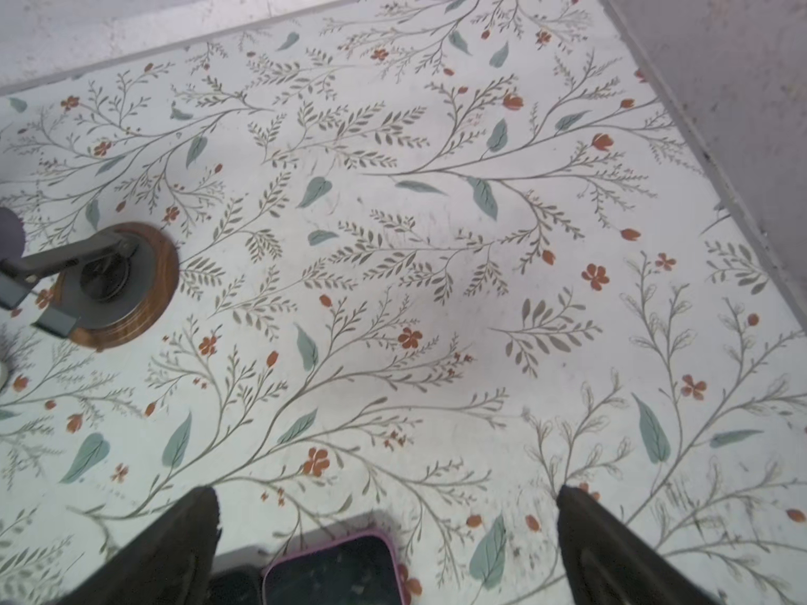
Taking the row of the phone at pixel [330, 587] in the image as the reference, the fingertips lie above it.
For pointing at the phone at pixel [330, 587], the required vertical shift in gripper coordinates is down.
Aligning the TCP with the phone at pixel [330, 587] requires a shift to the left.
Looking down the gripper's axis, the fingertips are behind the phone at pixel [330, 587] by 4 centimetres.
